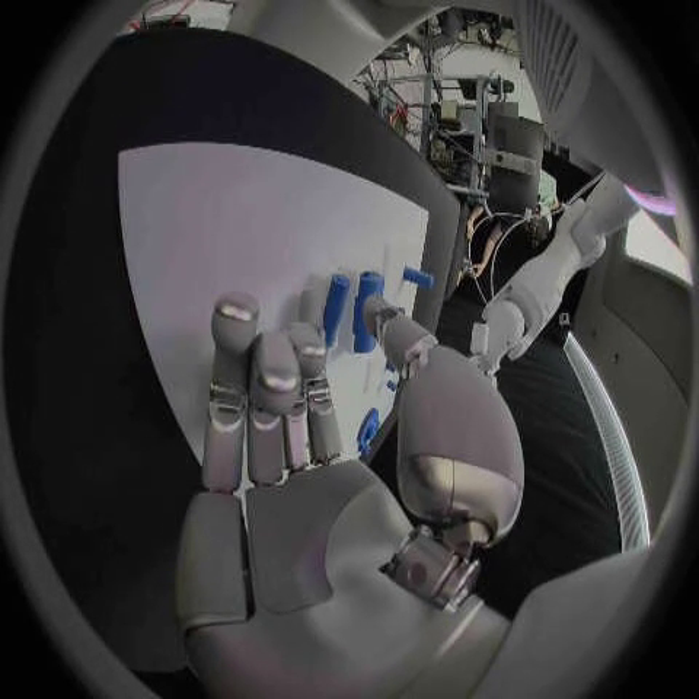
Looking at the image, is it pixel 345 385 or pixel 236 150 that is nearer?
pixel 236 150

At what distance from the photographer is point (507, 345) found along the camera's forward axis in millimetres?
315

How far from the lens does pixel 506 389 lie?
1.228m

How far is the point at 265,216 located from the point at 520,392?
1835mm

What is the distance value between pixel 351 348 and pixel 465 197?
1324mm

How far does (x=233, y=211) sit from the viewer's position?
0.088 meters

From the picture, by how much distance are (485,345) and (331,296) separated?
1.146 feet

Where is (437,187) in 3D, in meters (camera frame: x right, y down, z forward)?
(0.186, -0.262, 0.325)

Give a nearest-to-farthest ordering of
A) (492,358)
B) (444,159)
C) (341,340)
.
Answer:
1. (341,340)
2. (492,358)
3. (444,159)

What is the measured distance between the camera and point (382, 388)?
0.368 meters

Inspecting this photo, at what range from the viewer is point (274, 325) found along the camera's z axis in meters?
0.134

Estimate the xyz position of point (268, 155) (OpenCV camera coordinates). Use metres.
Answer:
(-0.047, -0.093, 0.091)

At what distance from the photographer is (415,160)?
229 mm

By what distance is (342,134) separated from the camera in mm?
126

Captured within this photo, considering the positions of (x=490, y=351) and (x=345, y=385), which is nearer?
(x=345, y=385)

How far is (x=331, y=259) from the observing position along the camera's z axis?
160 mm

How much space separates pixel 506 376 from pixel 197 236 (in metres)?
1.906

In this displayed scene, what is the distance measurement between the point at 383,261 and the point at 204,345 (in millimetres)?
200

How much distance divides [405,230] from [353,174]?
131mm

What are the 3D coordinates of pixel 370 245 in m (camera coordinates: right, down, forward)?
(0.026, -0.087, 0.197)

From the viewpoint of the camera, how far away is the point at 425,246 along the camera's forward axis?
1.159ft

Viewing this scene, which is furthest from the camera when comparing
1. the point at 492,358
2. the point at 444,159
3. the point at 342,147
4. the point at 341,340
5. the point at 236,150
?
the point at 444,159

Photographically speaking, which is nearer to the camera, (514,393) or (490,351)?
(490,351)
